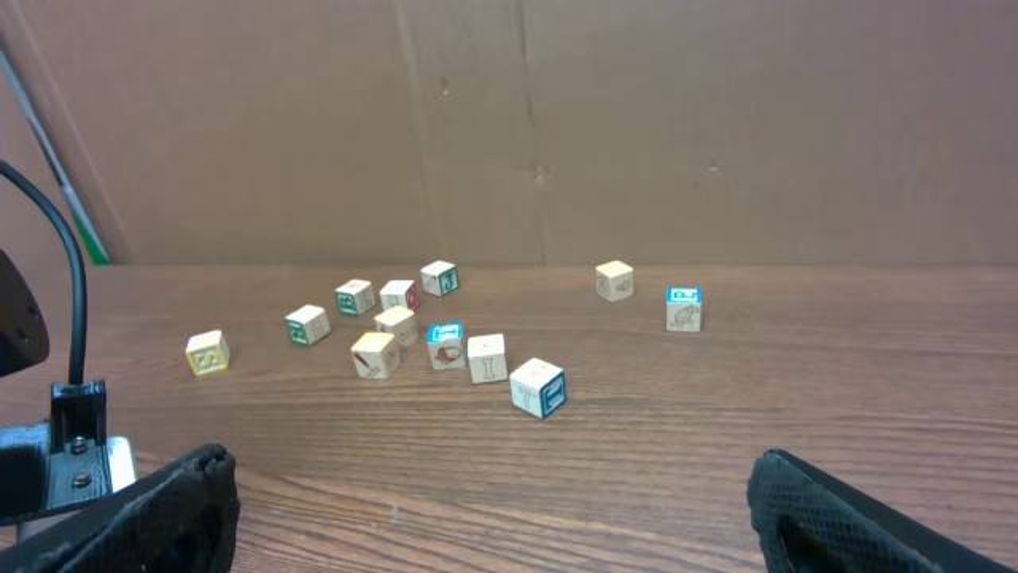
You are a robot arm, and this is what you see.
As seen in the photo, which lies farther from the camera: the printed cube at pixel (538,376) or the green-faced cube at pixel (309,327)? green-faced cube
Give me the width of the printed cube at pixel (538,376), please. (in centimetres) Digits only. 4.1
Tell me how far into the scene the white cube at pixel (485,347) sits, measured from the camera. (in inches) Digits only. 17.2
